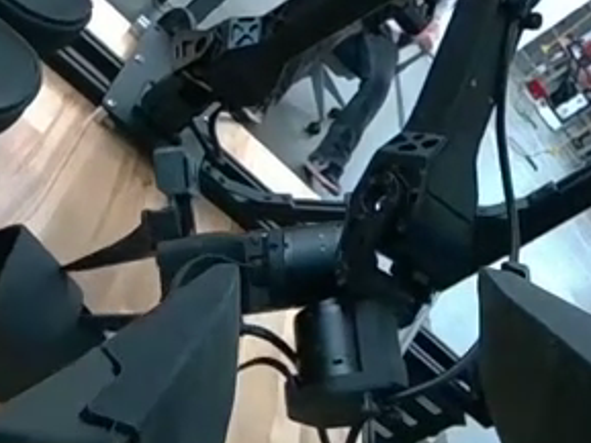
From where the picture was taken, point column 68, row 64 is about 66.2 cm away.
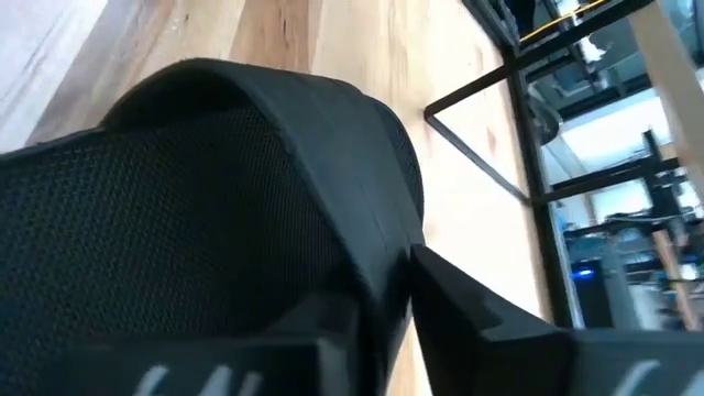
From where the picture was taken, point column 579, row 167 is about 441.9 cm away.
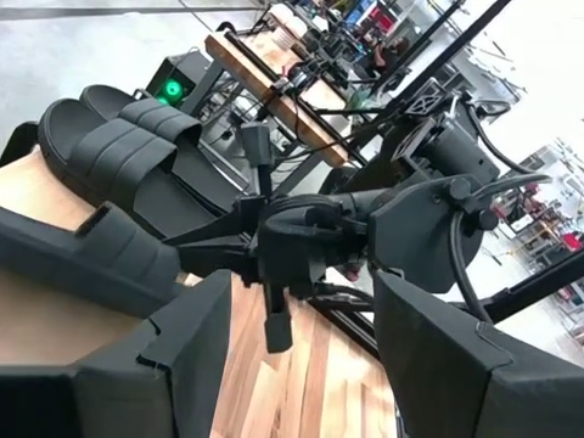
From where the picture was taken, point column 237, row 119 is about 279.8 cm away.
